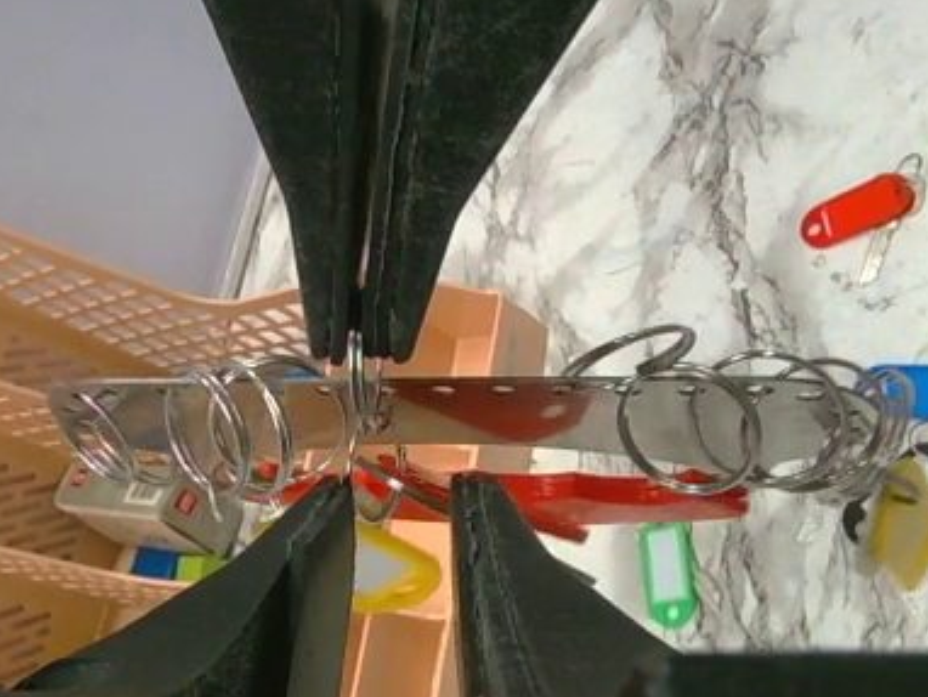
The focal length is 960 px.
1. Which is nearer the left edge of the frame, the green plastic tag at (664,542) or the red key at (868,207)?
The green plastic tag.
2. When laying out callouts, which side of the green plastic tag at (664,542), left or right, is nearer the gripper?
Left.
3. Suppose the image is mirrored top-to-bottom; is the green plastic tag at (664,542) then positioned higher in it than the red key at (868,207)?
Yes.
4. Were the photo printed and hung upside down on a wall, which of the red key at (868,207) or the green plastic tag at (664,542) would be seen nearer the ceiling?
The green plastic tag.
